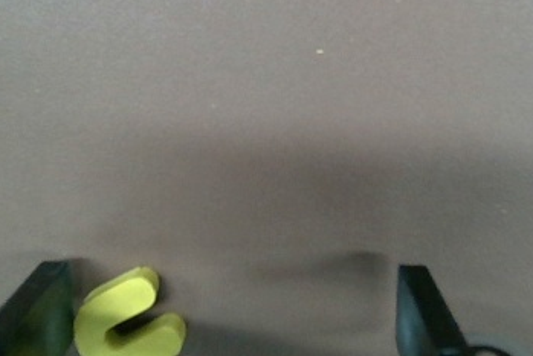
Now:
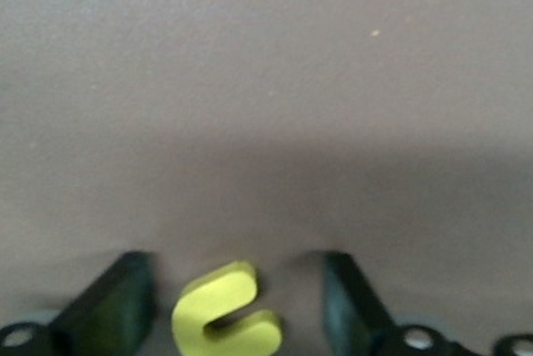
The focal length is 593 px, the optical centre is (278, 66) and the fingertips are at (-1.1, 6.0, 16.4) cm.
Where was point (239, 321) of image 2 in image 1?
[143, 325]
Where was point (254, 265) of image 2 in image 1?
[158, 270]
